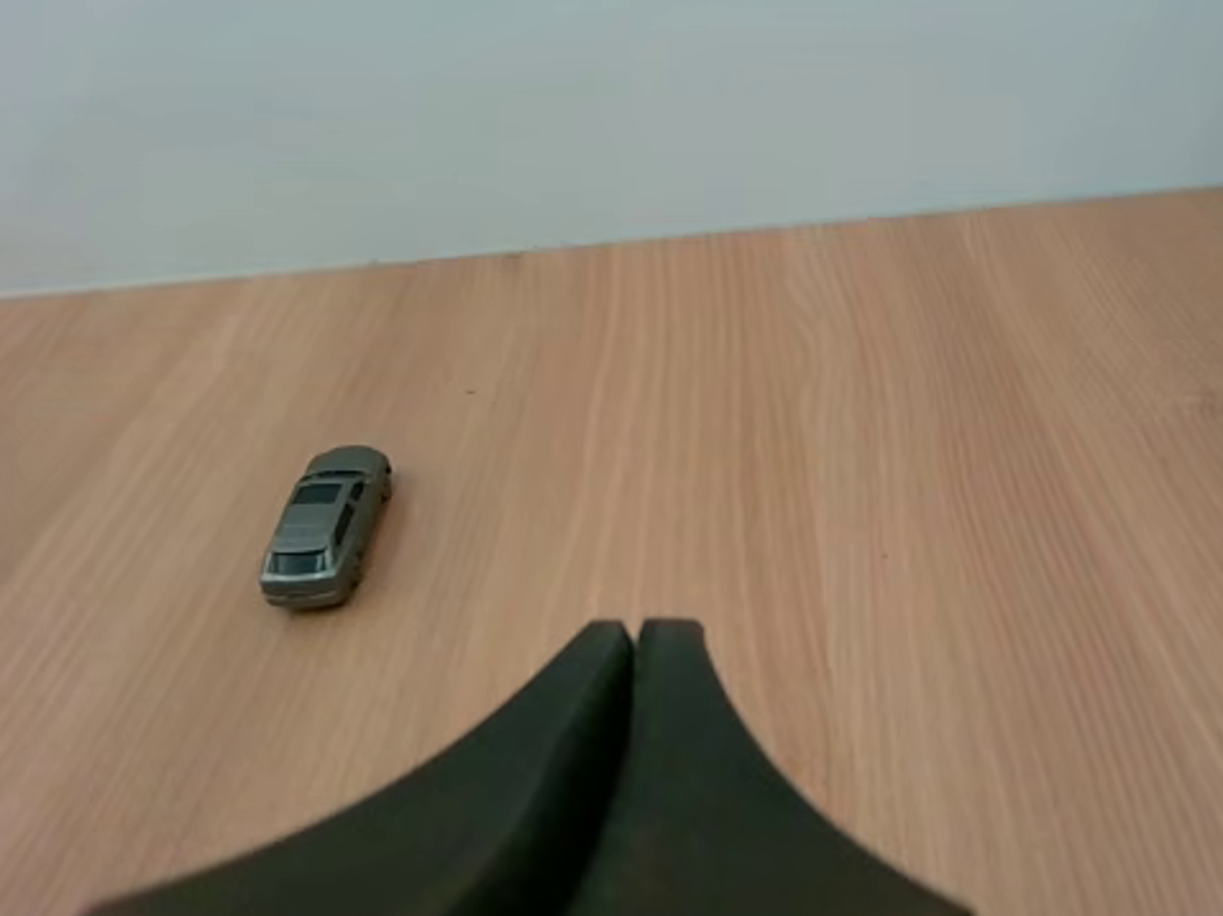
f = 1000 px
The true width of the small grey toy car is 3 centimeters.
